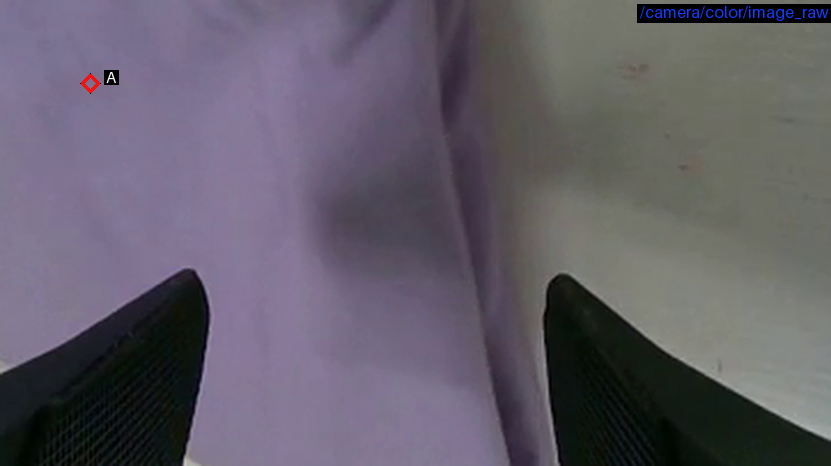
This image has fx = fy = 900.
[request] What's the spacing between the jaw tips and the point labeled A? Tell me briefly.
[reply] My estimate: 7.8 centimetres.
